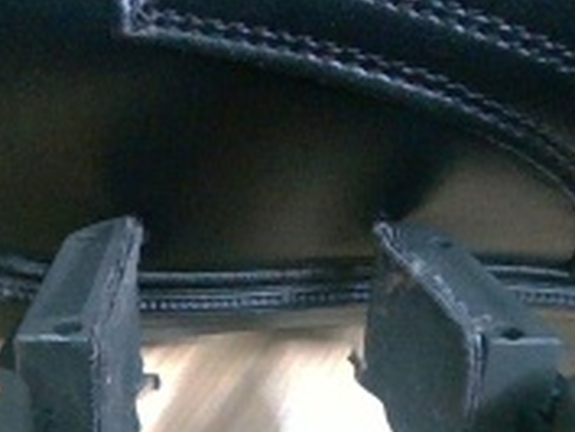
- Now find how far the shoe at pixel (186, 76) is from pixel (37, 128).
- 0.026 m.
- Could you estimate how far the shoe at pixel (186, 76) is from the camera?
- 0.107 m.
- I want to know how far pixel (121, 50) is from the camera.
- 0.105 m.
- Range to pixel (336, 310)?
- 0.119 m.
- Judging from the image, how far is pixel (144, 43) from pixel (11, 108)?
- 0.025 m.
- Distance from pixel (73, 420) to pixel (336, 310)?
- 0.057 m.
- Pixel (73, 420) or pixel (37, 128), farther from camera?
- Pixel (37, 128).
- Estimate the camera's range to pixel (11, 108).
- 0.109 m.
